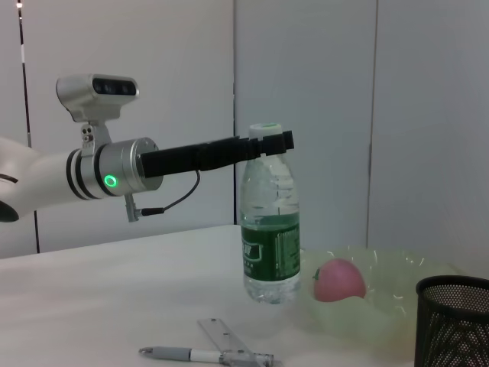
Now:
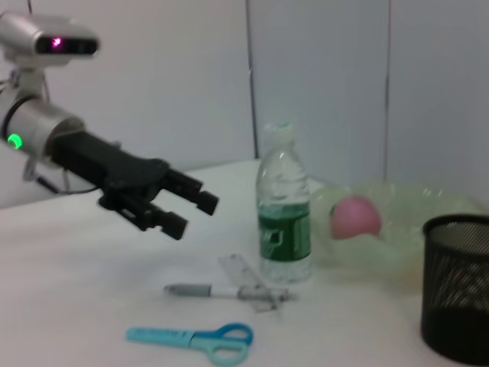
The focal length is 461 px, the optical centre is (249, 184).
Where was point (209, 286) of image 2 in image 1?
[189, 350]
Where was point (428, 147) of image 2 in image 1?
[409, 214]
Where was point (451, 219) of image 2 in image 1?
[442, 279]
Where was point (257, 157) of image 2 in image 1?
[236, 224]
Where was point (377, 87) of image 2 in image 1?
[358, 156]
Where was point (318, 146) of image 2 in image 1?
[299, 213]
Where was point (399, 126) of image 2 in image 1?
[381, 193]
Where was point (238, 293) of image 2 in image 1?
[220, 359]
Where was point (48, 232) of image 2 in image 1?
[17, 292]
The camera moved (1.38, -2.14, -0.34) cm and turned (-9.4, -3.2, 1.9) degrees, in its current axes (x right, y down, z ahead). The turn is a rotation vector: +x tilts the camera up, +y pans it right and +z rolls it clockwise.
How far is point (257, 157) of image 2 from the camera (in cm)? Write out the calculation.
In image 1: (236, 224)
Lens distortion: small
Without the rotation = (236, 224) rotated by (9.4, 3.2, -1.9) degrees = (262, 148)
Disparity in y = 148 − 157 = -9 px, too small to triangulate
Estimated depth ≈ 107.2 cm
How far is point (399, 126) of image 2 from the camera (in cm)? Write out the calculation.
In image 1: (381, 193)
Lens distortion: small
Without the rotation = (381, 193) rotated by (9.4, 3.2, -1.9) degrees = (410, 111)
Disparity in y = 111 − 126 = -15 px
Pixels from centre = 111 − 184 = -73 px
Depth = (focal length × move down − pixels from centre × move ahead) / disparity = (461 × (-2.14) − (-73) × (-0.34)) / (-15) = (-986.54 − 24.82) / (-15) = -1011.36 / (-15) = 67.4 cm
